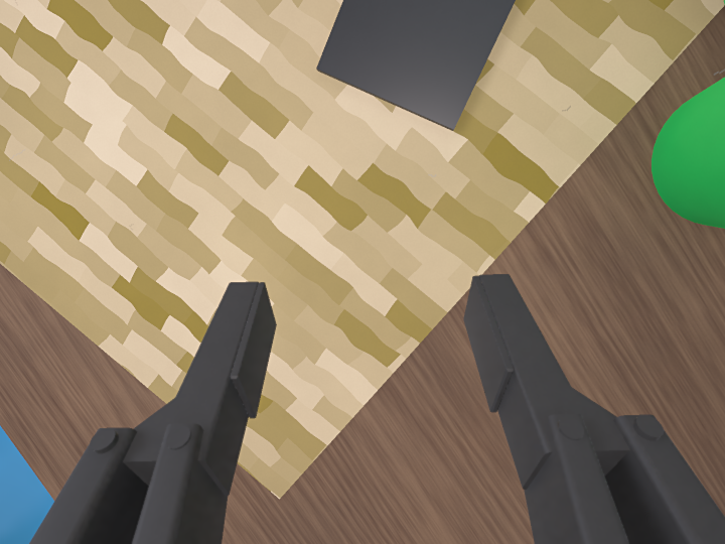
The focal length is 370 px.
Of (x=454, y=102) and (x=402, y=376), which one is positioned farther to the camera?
(x=402, y=376)

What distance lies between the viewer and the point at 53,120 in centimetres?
19.9

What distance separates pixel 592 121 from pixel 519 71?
40 mm

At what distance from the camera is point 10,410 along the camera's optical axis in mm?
229

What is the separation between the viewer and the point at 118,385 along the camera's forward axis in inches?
8.52

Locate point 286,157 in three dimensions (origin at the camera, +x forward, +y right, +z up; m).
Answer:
(0.185, -0.038, 0.058)

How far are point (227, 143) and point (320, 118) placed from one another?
50 mm

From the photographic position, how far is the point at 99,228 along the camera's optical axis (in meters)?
0.204

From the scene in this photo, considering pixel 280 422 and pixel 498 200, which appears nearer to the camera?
pixel 498 200

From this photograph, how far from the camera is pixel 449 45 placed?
0.545 feet

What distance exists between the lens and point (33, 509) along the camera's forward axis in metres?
1.271

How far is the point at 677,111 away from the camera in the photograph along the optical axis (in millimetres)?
158

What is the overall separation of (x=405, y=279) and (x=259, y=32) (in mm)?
140

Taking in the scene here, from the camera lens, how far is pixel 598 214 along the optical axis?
6.71 inches

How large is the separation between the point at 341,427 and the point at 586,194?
0.169 m

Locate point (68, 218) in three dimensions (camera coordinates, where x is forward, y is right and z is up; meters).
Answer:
(0.206, -0.164, 0.030)

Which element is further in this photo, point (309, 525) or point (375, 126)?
point (309, 525)
